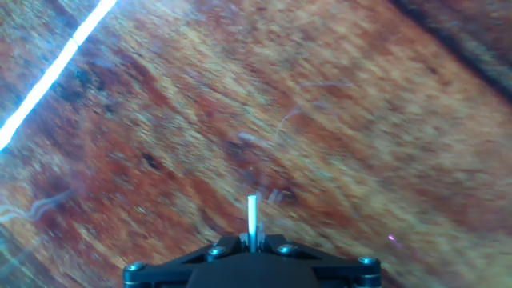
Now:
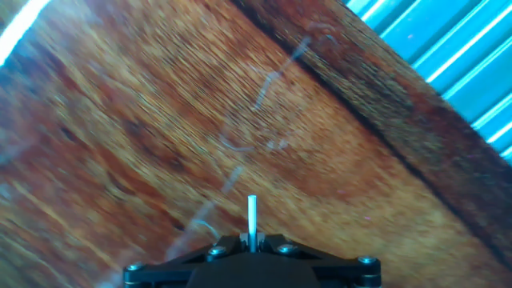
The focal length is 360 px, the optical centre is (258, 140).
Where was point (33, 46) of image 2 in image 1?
[113, 54]
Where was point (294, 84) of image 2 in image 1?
[450, 84]
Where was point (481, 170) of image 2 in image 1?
out of view
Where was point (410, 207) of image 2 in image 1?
out of view
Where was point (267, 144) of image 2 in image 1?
[412, 164]
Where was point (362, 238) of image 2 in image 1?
out of view
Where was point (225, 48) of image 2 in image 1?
[360, 43]
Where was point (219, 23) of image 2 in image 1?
[353, 12]
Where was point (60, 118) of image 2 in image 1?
[142, 141]
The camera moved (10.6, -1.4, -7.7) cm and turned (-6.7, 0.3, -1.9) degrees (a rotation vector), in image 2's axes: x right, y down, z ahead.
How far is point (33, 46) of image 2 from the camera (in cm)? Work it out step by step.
In image 1: (113, 54)
Lens distortion: small
Without the rotation = (113, 54) rotated by (6.7, -0.3, 1.9) degrees = (109, 3)
Disparity in x = 109 - 33 = 76 px
Pixels from centre = 109 - 258 = -149 px
Depth = (focal length * move right - pixels from centre * move ahead) / disparity = (360 * 10.6 - (-149) * (-7.7)) / 76 = (3816 - 1147.3) / 76 = 2668.7 / 76 = 35.1 cm
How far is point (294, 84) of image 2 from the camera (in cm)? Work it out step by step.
In image 1: (450, 84)
Lens distortion: small
Without the rotation = (450, 84) rotated by (6.7, -0.3, 1.9) degrees = (455, 47)
Disparity in x = 455 - 294 = 161 px
Pixels from centre = 455 - 258 = 197 px
Depth = (focal length * move right - pixels from centre * move ahead) / disparity = (360 * 10.6 - 197 * (-7.7)) / 161 = (3816 - (-1516.9)) / 161 = 5332.9 / 161 = 33.1 cm
